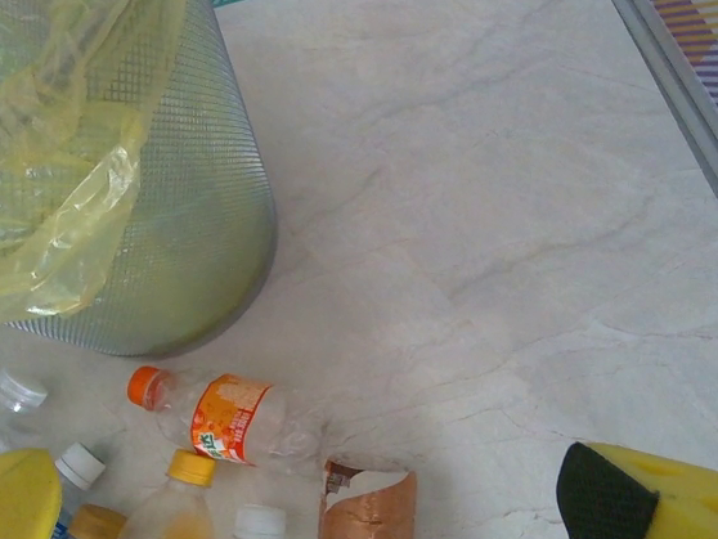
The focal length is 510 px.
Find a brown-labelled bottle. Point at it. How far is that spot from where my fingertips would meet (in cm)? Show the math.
Where the fingertips would meet: at (308, 472), depth: about 9.3 cm
Brown-labelled bottle: at (366, 525), depth: about 28.6 cm
Forward = object depth - fingertip depth = 28.6 - 9.3 = 19.3 cm
Right of the fingertips: about 3.6 cm
Down from the fingertips: about 10.3 cm
Straight-line distance = sqrt(forward^2 + right^2 + down^2) = sqrt(19.3^2 + 3.6^2 + 10.3^2) = 22.2 cm
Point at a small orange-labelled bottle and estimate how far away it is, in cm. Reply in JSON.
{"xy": [233, 420], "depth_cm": 32.3}
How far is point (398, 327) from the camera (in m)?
0.383
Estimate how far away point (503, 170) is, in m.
0.414
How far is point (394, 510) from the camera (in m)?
0.288
